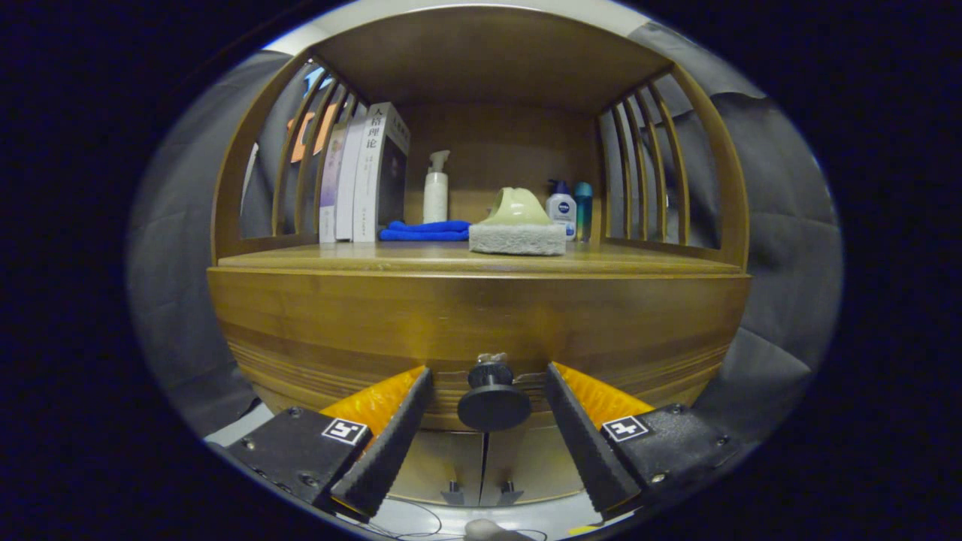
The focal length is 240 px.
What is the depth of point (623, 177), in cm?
37.1
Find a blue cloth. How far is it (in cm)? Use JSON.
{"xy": [449, 230], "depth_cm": 33.5}
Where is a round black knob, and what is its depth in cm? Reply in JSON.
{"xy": [496, 404], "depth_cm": 9.9}
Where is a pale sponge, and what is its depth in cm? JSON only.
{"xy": [526, 239], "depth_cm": 15.2}
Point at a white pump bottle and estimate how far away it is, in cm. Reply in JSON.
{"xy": [436, 181], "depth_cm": 41.0}
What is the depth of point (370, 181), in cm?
29.8
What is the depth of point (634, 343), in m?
0.141
